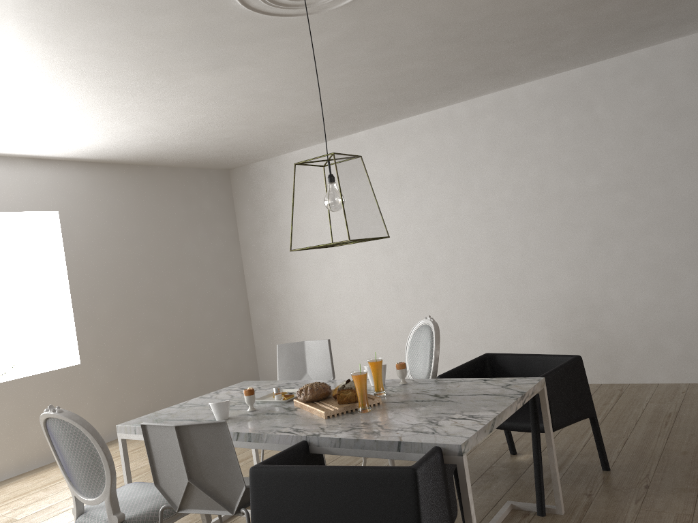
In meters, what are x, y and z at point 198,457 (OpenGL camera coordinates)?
(-0.50, -0.65, -2.00)

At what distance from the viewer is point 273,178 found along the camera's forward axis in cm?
624

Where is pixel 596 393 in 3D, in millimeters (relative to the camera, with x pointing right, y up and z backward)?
(1779, -947, -4340)

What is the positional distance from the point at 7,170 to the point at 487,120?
3777 millimetres

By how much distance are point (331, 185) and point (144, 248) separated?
3549 mm

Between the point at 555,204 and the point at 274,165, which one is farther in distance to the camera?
the point at 274,165

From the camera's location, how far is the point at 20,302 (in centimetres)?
499

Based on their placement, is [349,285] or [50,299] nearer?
[50,299]

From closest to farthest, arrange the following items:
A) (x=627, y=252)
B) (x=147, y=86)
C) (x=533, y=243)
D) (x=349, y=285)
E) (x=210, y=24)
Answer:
1. (x=210, y=24)
2. (x=147, y=86)
3. (x=627, y=252)
4. (x=533, y=243)
5. (x=349, y=285)

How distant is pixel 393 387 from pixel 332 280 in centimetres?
316

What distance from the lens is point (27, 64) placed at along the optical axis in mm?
2954

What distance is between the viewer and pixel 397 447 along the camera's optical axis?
1.99 meters

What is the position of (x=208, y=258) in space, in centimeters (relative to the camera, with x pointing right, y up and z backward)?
(-144, 3, -619)

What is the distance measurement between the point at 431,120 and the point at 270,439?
3593 mm

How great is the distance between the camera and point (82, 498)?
2.28 metres

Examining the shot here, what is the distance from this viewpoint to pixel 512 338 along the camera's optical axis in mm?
4945

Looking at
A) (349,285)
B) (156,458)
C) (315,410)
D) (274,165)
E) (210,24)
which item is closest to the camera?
(156,458)

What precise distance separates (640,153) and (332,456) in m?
3.00

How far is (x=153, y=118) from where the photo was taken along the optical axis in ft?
13.7

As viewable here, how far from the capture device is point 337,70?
374 cm

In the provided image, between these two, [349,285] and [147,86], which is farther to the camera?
[349,285]

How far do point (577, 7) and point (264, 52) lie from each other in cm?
171

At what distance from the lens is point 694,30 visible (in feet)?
13.1
